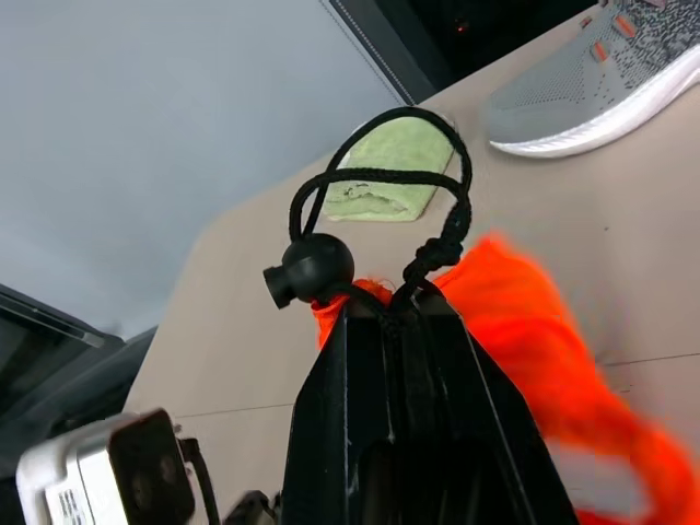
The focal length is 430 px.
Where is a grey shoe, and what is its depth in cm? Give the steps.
Location: (591, 89)
Edges: (570, 40), (638, 127)
Size in pixels = sqrt((638 - 570)**2 + (127 - 40)**2) = 110 px
Physical size ~ 8.8 cm
Distance from the camera = focal length * physical size / size in pixels = 430 * 8.8 / 110 = 34.4 cm
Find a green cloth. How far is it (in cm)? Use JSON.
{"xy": [398, 144], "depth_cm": 46.5}
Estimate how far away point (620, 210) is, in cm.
30.5
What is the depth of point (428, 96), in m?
0.719
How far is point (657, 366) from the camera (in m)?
0.241
